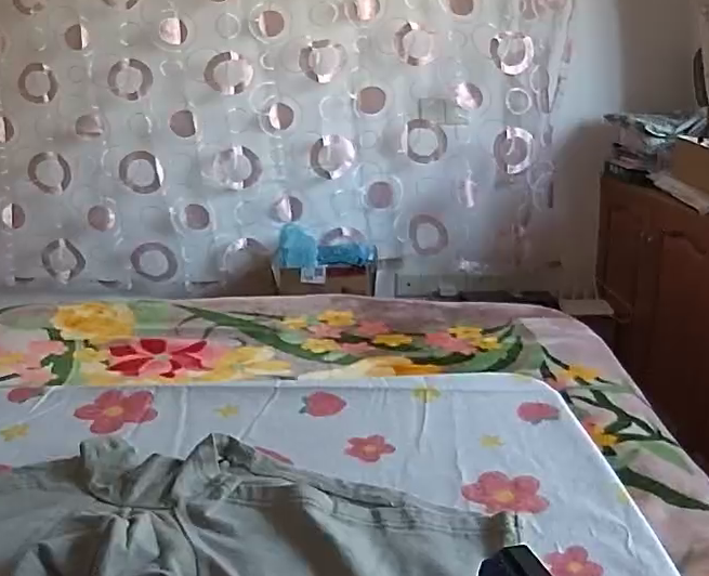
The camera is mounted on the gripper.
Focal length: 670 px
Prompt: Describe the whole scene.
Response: A grey-green garment lies on a white surface printed with pink flowers and strawberries, in front of a flowery blanket. Behind them hangs a sheer curtain patterned with circles and rings. A brown wooden cabinet with things piled on top stands on the right.

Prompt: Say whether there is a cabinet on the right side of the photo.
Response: Yes, a brown wooden cabinet is on the right.

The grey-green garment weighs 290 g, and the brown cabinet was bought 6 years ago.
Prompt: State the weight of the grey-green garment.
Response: 290 g

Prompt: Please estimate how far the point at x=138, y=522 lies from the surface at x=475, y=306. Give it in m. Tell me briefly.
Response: Around 1.19m, point to point.

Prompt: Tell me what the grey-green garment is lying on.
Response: A white surface with a pink flower print

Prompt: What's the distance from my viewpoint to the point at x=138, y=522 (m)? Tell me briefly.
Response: About 0.26m from the camera.

